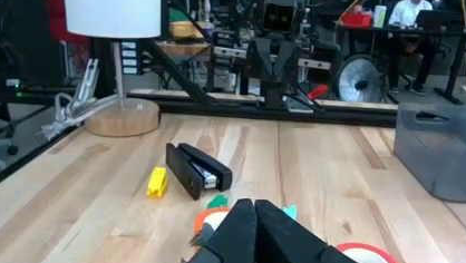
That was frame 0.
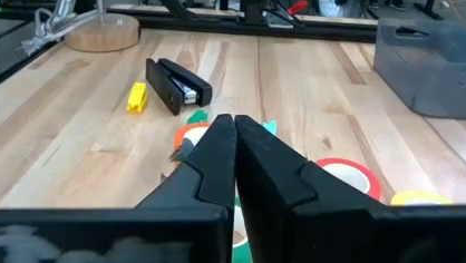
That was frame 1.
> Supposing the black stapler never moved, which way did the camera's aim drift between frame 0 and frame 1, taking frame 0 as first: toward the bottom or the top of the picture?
The bottom.
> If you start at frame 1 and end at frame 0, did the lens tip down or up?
Up.
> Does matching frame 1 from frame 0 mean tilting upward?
No.
